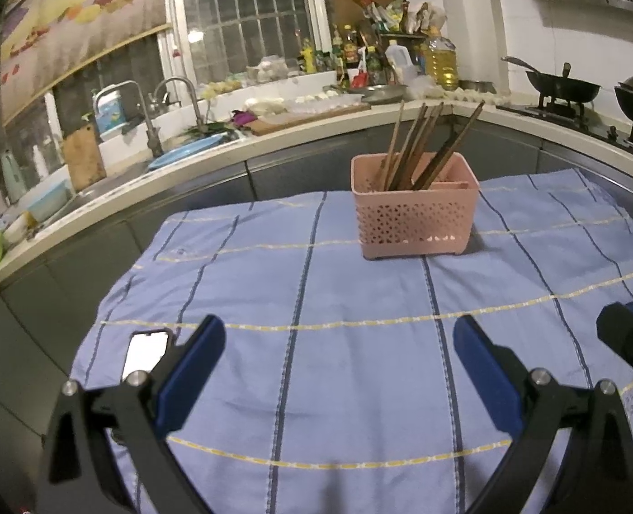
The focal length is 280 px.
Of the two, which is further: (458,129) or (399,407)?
(458,129)

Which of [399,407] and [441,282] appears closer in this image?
[399,407]

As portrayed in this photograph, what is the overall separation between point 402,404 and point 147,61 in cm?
146.4

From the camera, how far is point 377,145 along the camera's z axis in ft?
2.635

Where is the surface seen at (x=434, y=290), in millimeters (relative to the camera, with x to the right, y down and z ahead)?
(144, 42, 321)

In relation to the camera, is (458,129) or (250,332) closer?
(250,332)

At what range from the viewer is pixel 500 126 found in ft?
2.192

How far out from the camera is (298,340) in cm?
30.1

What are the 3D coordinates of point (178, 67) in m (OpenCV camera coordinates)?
(-0.623, -0.806, 0.894)

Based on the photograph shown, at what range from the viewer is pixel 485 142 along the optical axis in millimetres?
758

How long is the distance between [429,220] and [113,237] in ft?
2.599

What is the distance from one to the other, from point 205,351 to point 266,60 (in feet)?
4.245

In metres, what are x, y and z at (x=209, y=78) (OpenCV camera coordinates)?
(-0.549, -0.860, 1.095)

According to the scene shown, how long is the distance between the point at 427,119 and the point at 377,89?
699 millimetres

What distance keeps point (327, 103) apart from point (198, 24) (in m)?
0.911

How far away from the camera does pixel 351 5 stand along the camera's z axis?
0.946 metres

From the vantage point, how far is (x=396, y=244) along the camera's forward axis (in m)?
0.362

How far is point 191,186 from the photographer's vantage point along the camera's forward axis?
672 millimetres

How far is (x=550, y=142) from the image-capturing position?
1.715 ft

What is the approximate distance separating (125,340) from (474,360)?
0.415 metres

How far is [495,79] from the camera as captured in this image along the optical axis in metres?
0.921

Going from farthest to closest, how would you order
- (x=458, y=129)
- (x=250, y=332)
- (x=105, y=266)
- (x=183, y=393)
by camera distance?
(x=458, y=129)
(x=105, y=266)
(x=250, y=332)
(x=183, y=393)

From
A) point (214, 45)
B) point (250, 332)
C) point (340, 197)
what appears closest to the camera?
point (250, 332)
